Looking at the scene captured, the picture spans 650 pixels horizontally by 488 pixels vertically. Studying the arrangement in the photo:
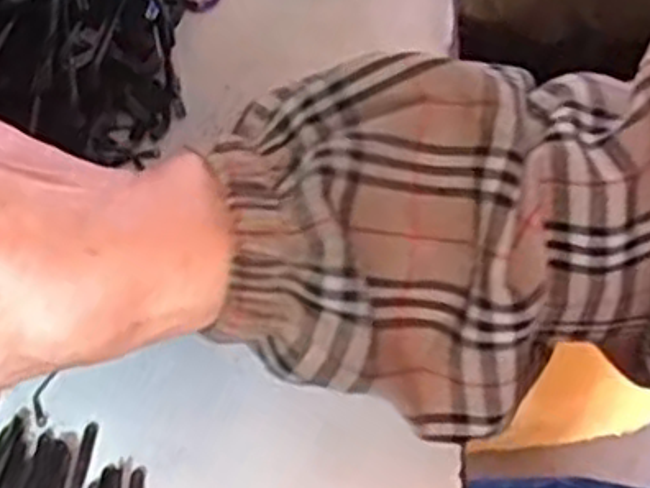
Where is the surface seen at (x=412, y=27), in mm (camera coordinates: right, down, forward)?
(40, -98, 437)

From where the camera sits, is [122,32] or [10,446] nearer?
[10,446]

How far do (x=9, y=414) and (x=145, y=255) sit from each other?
0.100 metres

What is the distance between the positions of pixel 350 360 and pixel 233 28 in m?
0.201

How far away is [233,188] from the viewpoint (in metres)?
0.278

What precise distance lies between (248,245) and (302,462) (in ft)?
0.315

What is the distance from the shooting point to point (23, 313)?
0.260 metres

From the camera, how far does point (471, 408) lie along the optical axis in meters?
0.306

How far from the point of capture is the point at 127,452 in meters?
0.328

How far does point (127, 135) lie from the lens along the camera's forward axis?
0.387 meters

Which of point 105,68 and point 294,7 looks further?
point 294,7

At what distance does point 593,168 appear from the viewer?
0.943ft

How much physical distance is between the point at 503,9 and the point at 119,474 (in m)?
0.686

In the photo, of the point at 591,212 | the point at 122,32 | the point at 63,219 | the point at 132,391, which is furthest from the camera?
the point at 122,32

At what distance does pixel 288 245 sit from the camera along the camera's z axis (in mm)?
274

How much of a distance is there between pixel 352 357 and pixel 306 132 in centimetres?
6.9

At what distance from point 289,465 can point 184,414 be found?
1.57 inches

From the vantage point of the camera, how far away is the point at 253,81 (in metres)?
0.409

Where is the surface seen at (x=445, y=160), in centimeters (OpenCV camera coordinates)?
(3.6, -2.6, 29.7)

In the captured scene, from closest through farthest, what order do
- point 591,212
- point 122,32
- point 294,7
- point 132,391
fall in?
point 591,212 → point 132,391 → point 122,32 → point 294,7

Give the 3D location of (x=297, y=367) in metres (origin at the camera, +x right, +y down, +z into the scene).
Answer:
(-0.008, 0.035, 0.285)

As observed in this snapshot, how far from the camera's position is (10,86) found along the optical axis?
37.0cm

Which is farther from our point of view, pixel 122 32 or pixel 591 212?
pixel 122 32
